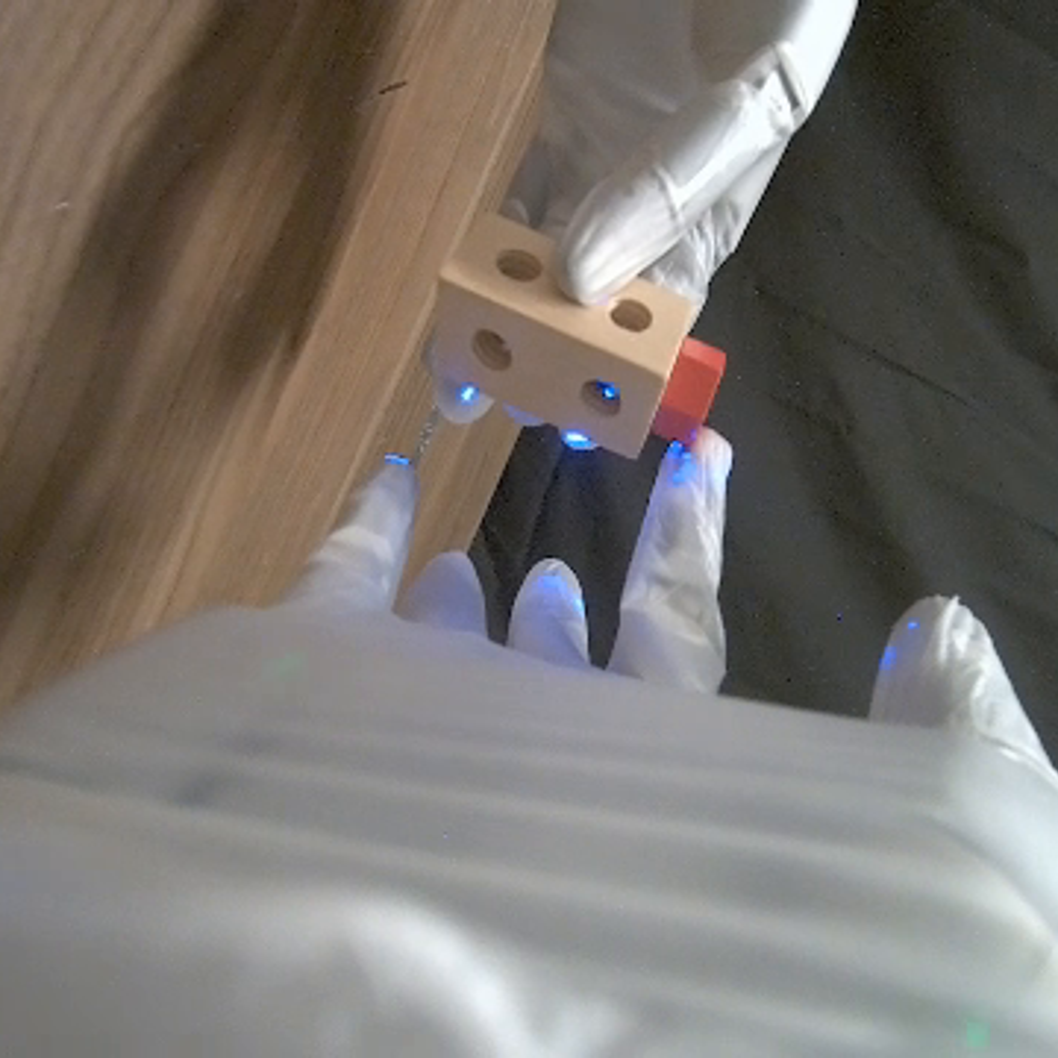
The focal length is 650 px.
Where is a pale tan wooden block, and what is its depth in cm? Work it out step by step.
Pixel: (542, 348)
Edge pixels: (440, 283), (666, 383)
Apparent size = sqrt((666 - 440)^2 + (383 - 283)^2) = 247 px
Real size: about 5.9 cm
Depth = focal length * real size / apparent size = 650 * 5.9 / 247 = 15.5 cm
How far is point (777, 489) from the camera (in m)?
0.736
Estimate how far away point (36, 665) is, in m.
0.228
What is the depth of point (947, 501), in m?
0.739
